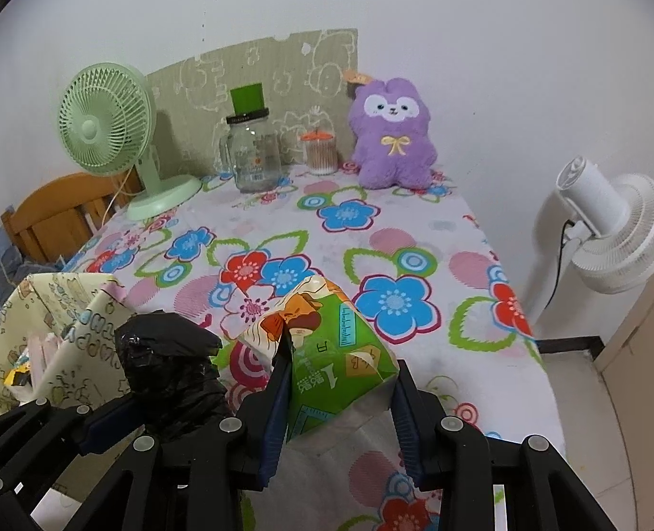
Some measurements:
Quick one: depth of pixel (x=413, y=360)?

Approximately 0.209 metres.

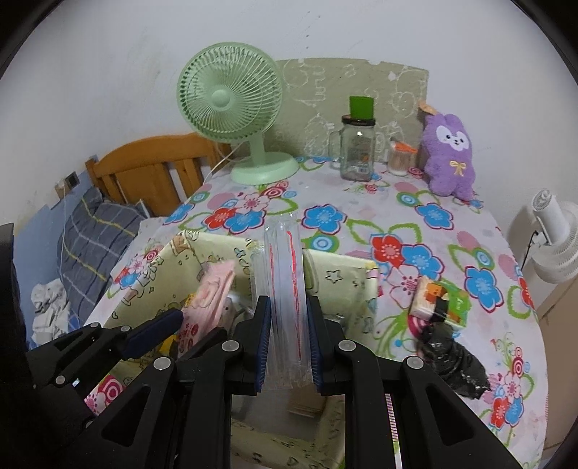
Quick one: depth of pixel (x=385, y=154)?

Approximately 0.526 metres.

